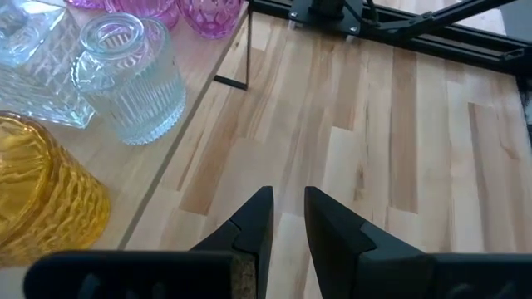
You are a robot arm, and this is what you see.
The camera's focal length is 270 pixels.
If the arm was aimed at the ribbed pink vase @ (209, 15) but stopped at the ribbed yellow vase @ (54, 198), on which side of its target did it miss, right or left?
(1) right
(2) left
-> 2
Moving at the same steady speed straight from the camera, which could the gripper reach last, the ribbed yellow vase @ (54, 198) or the ribbed pink vase @ (209, 15)?
(1) the ribbed pink vase
(2) the ribbed yellow vase
-> 1
Which side of the frame, left or right, would you cut away to lose the ribbed pink vase @ (209, 15) while keeping the ribbed yellow vase @ (54, 198)?
(1) right
(2) left
-> 1
Towing the ribbed pink vase @ (209, 15) and the ribbed yellow vase @ (54, 198) away from the lens together, is the ribbed yellow vase @ (54, 198) the trailing one?
(1) no
(2) yes
-> 2
